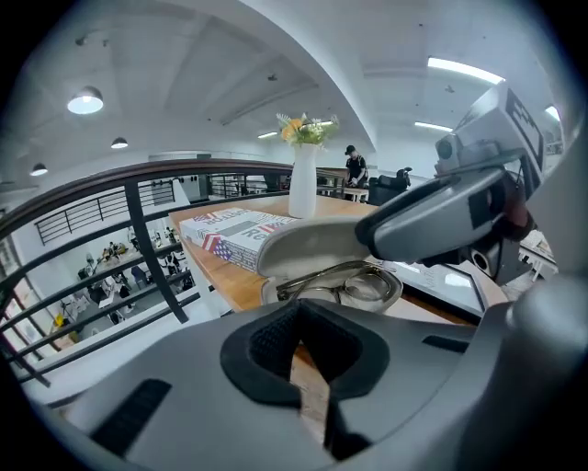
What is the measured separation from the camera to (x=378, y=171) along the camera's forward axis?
15.908 feet

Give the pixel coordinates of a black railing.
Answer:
(148, 249)

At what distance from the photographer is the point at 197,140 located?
176.27 inches

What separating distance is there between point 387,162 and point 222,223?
634.0cm

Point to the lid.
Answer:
[308,244]

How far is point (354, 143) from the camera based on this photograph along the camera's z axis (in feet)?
15.971

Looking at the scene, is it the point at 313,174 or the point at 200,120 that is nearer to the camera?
the point at 313,174

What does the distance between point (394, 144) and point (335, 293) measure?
6.491 meters

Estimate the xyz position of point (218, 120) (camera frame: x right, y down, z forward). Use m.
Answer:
(-3.301, -4.877, 4.512)

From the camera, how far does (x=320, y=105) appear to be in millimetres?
3451

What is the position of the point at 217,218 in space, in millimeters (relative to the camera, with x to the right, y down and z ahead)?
(-185, -35, 304)

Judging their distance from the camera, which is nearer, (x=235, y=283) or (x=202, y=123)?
(x=235, y=283)

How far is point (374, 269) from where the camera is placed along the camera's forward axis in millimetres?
176

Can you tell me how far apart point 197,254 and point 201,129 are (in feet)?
23.192

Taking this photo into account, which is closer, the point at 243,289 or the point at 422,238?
the point at 422,238

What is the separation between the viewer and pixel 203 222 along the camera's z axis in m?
0.274

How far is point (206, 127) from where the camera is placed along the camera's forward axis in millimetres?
4424

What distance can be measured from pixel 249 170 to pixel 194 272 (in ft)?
2.269

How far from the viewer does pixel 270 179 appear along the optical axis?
368.9 centimetres

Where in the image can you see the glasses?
(344,281)
